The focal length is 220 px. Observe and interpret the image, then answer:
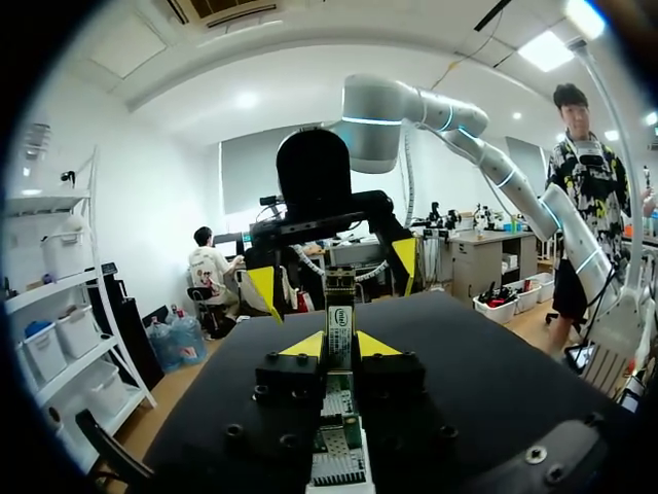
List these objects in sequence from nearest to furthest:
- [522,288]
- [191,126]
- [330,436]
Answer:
1. [330,436]
2. [522,288]
3. [191,126]

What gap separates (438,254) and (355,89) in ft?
8.62

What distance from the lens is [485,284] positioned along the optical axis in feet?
5.53

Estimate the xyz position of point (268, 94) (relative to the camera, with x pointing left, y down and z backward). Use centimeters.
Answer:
(77.1, -172.1, -181.5)

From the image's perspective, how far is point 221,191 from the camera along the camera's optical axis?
2.93 m

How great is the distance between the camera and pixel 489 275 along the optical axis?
1.68 m

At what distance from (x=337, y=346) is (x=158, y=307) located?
258.6cm

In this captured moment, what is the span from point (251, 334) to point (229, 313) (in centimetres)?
191.1

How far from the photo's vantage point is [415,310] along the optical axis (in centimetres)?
56.6

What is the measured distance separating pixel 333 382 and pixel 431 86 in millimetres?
2860

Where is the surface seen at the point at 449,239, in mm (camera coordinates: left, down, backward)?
(-1113, -125, -1982)

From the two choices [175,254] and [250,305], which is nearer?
[250,305]

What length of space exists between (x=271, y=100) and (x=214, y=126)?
0.91m

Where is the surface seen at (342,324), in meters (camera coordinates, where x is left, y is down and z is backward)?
(-0.002, 0.034, -0.098)

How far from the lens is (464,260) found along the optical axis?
1800mm

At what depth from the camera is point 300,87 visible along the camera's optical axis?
1.82 metres

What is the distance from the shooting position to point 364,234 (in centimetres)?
301.2

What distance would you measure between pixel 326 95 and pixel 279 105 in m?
0.58

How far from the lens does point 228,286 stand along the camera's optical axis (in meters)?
2.29

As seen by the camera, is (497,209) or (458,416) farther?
(497,209)

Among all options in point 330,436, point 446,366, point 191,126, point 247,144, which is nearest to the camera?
point 330,436

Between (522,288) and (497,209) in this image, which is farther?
(497,209)

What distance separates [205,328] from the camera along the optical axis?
1983 mm
